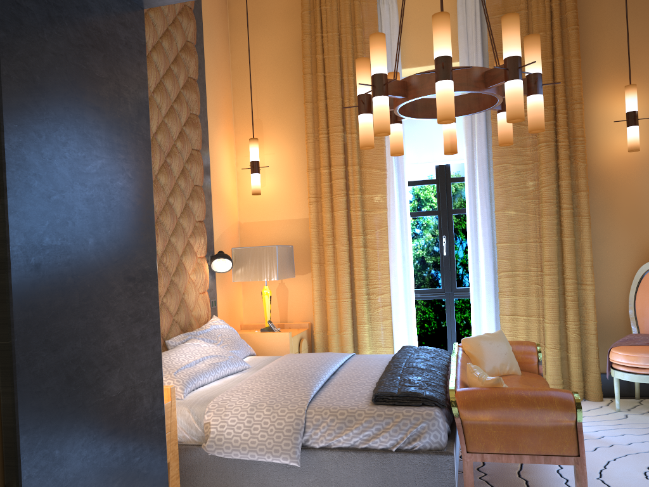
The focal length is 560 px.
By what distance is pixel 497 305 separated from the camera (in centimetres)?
495

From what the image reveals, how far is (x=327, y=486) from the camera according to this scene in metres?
2.85

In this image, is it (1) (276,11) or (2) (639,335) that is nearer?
(2) (639,335)

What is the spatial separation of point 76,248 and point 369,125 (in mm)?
2265

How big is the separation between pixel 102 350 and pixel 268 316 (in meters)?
3.59

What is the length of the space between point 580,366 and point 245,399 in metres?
3.00

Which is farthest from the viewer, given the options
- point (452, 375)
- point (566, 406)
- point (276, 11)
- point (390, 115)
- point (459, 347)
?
point (276, 11)

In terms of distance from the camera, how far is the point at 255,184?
17.4 feet

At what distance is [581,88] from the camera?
464 centimetres

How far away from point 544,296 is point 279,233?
248 centimetres

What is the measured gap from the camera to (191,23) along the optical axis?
456 cm

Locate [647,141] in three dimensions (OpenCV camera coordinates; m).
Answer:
(2.70, -0.96, 4.70)

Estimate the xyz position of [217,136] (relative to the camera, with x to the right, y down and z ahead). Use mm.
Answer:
(-991, -1100, 5212)

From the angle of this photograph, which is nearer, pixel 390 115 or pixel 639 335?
pixel 390 115

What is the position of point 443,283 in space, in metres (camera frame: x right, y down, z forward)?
(1.13, 0.27, 5.37)

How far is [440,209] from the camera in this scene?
5342 millimetres

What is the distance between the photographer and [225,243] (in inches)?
208

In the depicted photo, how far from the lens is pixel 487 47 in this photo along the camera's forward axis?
495 cm

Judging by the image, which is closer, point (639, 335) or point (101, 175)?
point (101, 175)

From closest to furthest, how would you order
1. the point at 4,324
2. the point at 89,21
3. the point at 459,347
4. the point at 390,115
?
the point at 4,324
the point at 89,21
the point at 390,115
the point at 459,347

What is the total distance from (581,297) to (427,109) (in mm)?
2296

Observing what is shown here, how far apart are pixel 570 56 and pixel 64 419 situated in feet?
15.6

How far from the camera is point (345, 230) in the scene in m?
5.12
